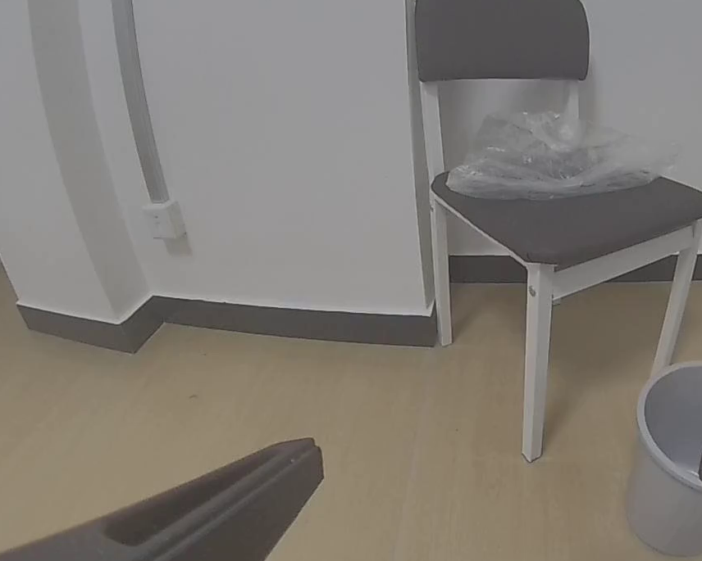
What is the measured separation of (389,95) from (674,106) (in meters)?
0.712

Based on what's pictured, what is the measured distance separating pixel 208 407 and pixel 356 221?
525mm

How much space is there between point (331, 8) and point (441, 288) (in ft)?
1.966

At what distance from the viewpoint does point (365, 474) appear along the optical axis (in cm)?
75.2

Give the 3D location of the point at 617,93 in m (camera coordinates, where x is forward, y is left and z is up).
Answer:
(0.808, -0.612, 0.451)

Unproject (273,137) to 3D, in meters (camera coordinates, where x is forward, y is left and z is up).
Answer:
(0.862, 0.167, 0.283)

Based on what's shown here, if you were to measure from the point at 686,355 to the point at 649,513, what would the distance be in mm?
507

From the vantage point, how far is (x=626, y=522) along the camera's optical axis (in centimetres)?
53.0

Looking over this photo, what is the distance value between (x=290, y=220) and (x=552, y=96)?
0.672 meters

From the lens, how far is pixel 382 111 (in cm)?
75.7

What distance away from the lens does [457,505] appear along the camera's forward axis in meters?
0.656

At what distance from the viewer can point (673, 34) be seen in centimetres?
68.4

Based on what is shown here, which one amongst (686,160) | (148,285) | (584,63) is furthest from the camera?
(148,285)

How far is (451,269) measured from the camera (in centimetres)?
119.5

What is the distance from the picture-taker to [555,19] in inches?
26.14

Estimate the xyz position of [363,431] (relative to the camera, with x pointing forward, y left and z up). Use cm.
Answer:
(83.8, -1.4, -29.5)

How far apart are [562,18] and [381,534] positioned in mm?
998

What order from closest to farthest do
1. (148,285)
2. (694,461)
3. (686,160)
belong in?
(694,461) < (686,160) < (148,285)

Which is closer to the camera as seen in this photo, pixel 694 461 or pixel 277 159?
pixel 694 461

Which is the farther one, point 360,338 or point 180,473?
point 360,338

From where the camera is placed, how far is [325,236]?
94.3 centimetres

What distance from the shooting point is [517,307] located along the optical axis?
106.3 centimetres

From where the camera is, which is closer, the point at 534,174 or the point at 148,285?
the point at 534,174
